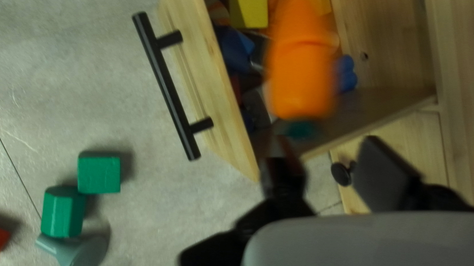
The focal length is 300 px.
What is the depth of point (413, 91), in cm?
25.9
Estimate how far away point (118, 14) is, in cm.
30.1
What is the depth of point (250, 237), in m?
0.088
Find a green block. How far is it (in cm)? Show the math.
Pixel: (64, 202)
Endpoints: (60, 237), (66, 186)
Size in the image = sqrt((66 - 60)**2 + (237 - 186)**2) = 51 px
Actual size ~ 5.0 cm
Distance from the camera = focal length * actual size / size in the image = 300 * 5.0 / 51 = 29.4 cm
